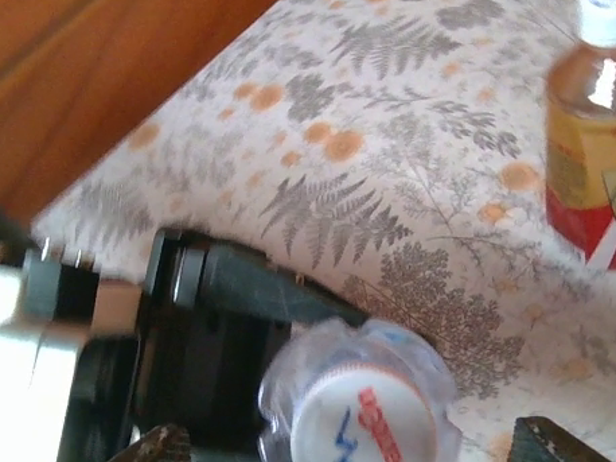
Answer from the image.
The estimated depth of the amber bottle at column 615, row 131 from the camera is 24.9 cm.
The estimated depth of the spot at pixel column 405, row 225 from the camera is 43.3 cm.
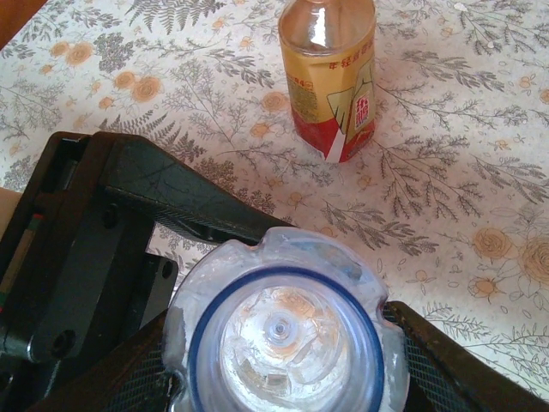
The estimated depth of the spot at pixel column 433, row 125 from the camera is 32.9 cm.
The estimated depth of the amber bottle at column 330, row 81 from the camera is 23.0 cm.
